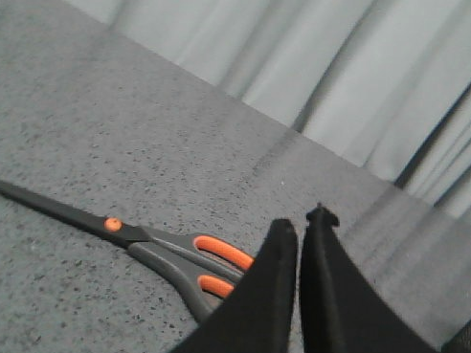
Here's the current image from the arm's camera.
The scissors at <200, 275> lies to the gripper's left.
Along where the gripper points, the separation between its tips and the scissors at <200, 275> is 15.6 cm.
